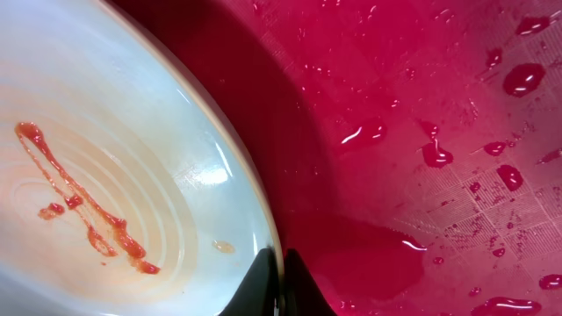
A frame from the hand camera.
the smeared plate located at (x=115, y=175) depth (from camera)	9.5 cm
measured depth of the wet tray located at (x=421, y=132)	7.1 cm
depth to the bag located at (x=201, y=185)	bag not found
the spot at (x=321, y=39) distance from viewpoint	6.4 cm
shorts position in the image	not found
the spot at (x=467, y=120) z distance from camera	6.7 cm
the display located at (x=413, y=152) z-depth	not in frame
